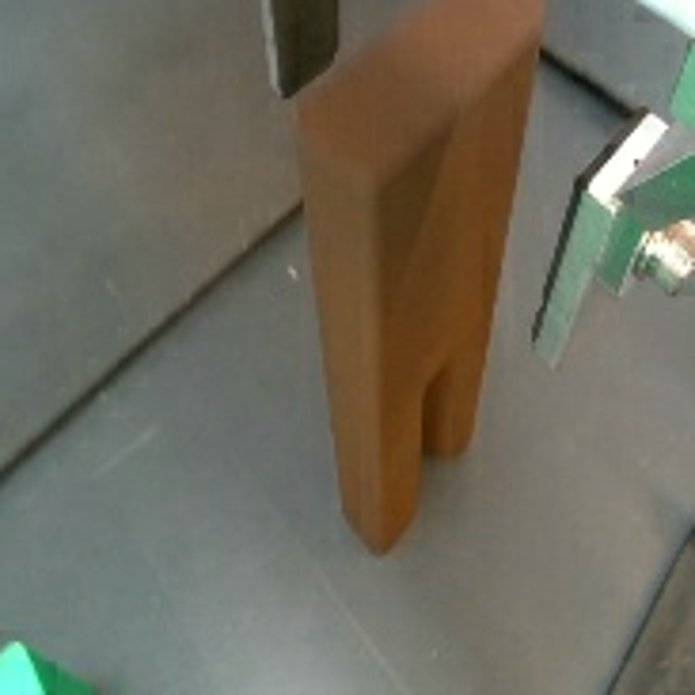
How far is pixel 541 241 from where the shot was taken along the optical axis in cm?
29.1

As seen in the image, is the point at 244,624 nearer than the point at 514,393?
Yes

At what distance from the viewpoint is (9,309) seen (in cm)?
24.6

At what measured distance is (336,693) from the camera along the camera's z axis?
0.213 meters

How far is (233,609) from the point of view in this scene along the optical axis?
0.227 meters

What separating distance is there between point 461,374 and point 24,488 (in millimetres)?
182

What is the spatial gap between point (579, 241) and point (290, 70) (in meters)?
0.065

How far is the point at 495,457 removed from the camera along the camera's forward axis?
245 millimetres

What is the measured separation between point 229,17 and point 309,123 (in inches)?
7.49

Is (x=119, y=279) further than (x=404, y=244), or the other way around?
(x=119, y=279)

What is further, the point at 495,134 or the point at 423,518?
the point at 423,518

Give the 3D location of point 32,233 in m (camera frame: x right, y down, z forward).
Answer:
(-0.129, -0.035, 0.248)

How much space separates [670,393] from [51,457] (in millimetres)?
266

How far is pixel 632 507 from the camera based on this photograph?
9.13 inches

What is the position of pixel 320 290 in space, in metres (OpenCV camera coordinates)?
(-0.006, -0.010, 0.143)

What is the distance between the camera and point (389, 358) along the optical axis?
0.486ft

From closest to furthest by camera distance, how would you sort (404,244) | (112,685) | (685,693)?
(404,244) < (685,693) < (112,685)

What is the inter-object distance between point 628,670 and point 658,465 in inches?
2.63

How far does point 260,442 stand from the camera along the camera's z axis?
25.5cm

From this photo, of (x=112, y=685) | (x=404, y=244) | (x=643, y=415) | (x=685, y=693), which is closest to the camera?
(x=404, y=244)

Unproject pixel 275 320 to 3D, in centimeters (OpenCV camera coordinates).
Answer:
(-3.3, -1.0, 28.1)

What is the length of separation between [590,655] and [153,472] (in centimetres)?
17.7

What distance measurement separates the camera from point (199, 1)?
271 millimetres
